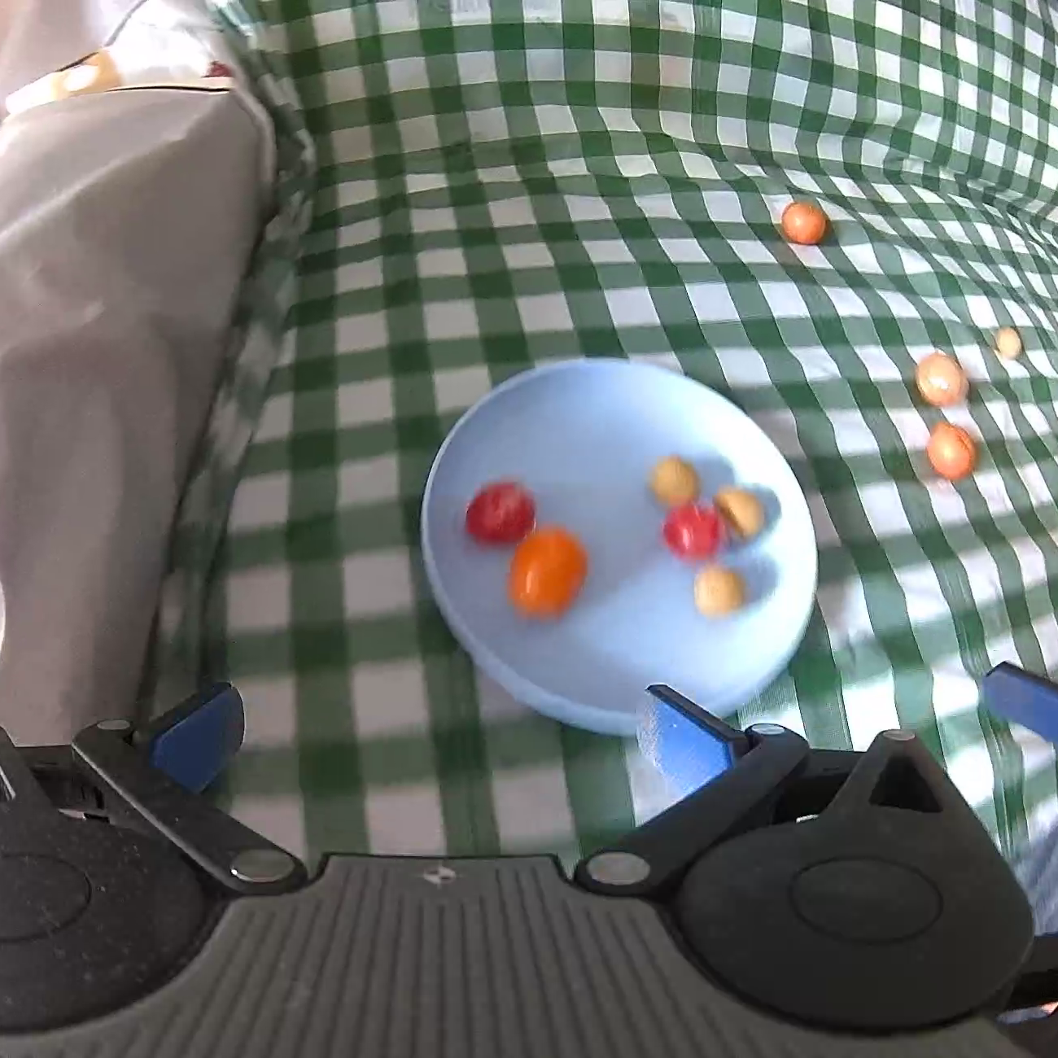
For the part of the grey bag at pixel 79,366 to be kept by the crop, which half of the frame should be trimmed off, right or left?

right

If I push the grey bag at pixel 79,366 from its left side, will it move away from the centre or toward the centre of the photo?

toward the centre

